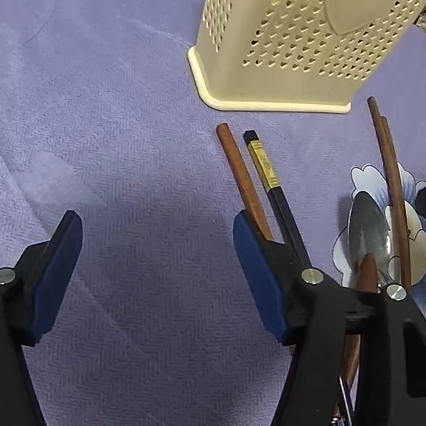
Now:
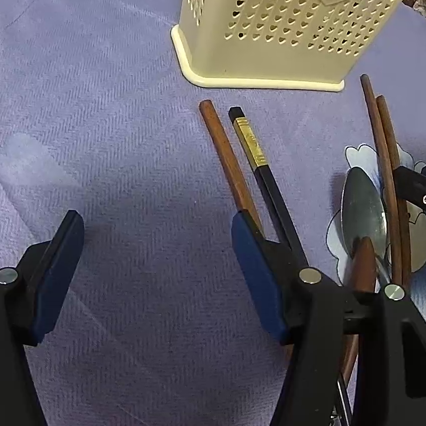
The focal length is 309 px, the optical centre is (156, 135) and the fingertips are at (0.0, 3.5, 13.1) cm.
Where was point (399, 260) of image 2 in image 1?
[400, 276]
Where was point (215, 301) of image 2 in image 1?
[231, 313]
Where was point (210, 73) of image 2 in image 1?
[227, 96]
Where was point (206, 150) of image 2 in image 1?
[223, 171]
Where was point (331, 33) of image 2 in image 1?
[341, 60]
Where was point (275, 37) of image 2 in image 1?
[289, 64]
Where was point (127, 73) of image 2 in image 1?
[147, 94]
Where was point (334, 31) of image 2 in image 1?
[344, 58]
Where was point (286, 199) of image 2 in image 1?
[297, 219]
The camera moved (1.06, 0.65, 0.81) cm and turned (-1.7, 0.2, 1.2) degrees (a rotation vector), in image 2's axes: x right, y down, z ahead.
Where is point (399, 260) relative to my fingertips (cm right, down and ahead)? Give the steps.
In image 1: (400, 276)
Lens distortion: too large to triangulate
Depth ≈ 12.3 cm
Right of the camera ≈ 13.8 cm
Down from the camera ≈ 7.1 cm
From the fingertips = (right, down, depth) − fingertips = (13.8, 7.1, 12.3) − (0.0, 3.5, 13.1) = (13.8, 3.6, -0.8) cm
Is that point where the fingertips would close? no
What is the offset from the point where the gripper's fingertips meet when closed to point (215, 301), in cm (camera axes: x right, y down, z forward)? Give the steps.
In image 1: (231, 313)
Lens distortion: too large to triangulate
Depth ≈ 11.3 cm
Right of the camera ≈ 2.4 cm
Down from the camera ≈ 6.9 cm
From the fingertips = (right, down, depth) − fingertips = (2.4, 6.9, 11.3) − (0.0, 3.5, 13.1) = (2.4, 3.4, -1.8) cm
Is that point where the fingertips would close? no
